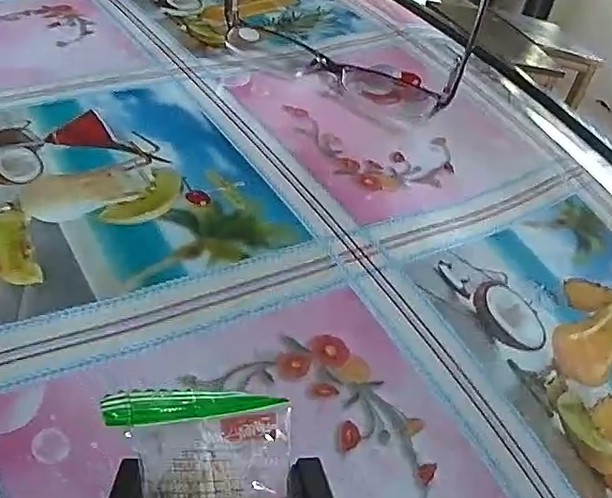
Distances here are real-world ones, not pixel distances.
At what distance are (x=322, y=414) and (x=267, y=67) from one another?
8.22 inches

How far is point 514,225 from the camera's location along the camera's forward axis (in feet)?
0.821

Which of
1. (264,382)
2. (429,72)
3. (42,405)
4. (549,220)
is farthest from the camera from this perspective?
(429,72)

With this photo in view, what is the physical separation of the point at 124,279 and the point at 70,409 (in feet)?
0.163

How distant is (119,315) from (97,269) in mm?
20

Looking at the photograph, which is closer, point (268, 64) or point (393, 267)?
point (393, 267)

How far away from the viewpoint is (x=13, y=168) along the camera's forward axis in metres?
0.202

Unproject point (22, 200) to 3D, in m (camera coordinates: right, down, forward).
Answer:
(-0.101, -0.020, 0.190)

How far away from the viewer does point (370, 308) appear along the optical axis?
19.3 centimetres

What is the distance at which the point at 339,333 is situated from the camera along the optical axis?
0.597 feet

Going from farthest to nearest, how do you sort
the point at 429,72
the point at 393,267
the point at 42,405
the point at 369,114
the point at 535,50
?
the point at 535,50 > the point at 429,72 > the point at 369,114 > the point at 393,267 > the point at 42,405

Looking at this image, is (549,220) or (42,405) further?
(549,220)

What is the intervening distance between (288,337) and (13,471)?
9.0 cm

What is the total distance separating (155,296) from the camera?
174 millimetres

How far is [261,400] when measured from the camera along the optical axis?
116 millimetres

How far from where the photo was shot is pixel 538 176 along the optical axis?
277mm

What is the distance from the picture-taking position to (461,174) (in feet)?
0.883

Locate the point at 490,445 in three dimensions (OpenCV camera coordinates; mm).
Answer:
(59, 58, 164)

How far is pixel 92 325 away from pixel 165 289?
27 millimetres

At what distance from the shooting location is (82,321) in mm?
160

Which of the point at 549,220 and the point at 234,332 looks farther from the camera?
the point at 549,220

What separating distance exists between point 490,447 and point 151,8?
322 mm

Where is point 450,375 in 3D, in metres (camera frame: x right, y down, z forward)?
(0.048, 0.040, 0.180)
